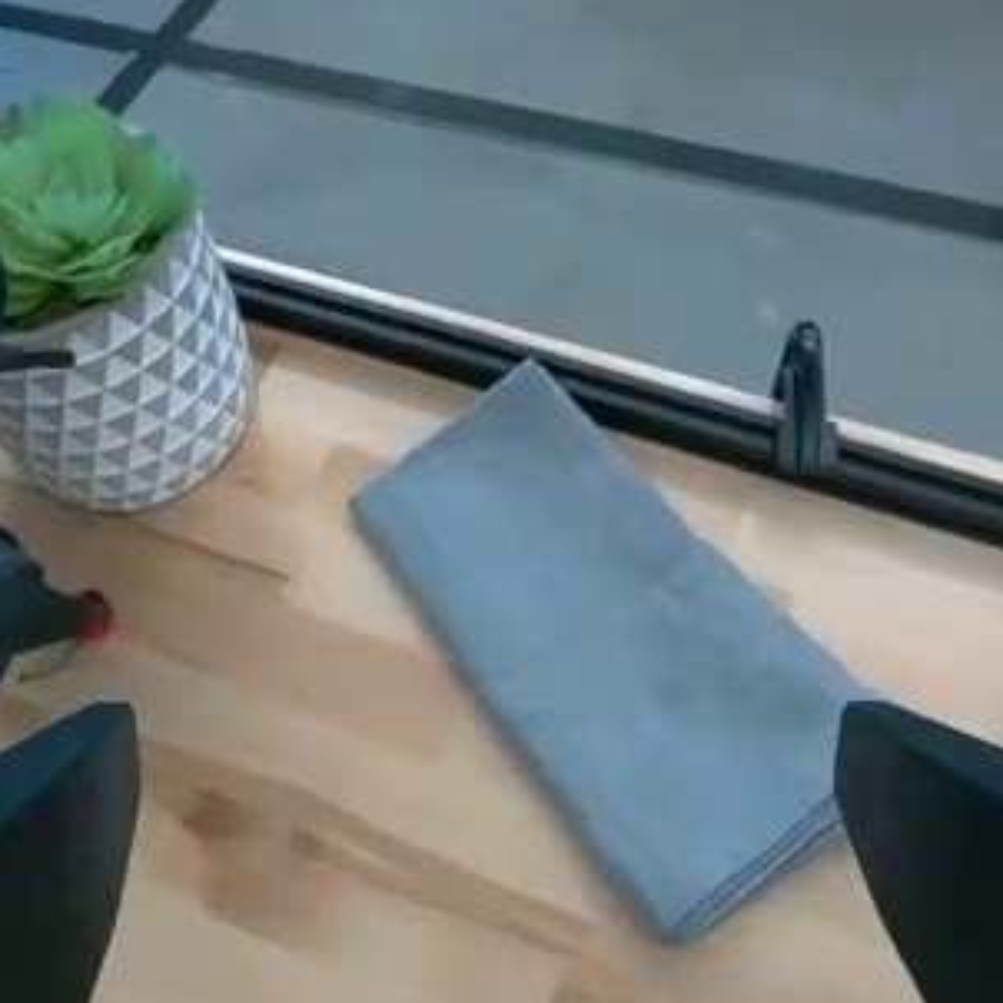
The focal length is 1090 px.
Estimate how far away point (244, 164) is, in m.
1.90
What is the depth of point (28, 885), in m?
0.08
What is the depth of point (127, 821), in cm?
10.3
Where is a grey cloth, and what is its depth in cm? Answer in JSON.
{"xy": [662, 689], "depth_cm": 44.2}
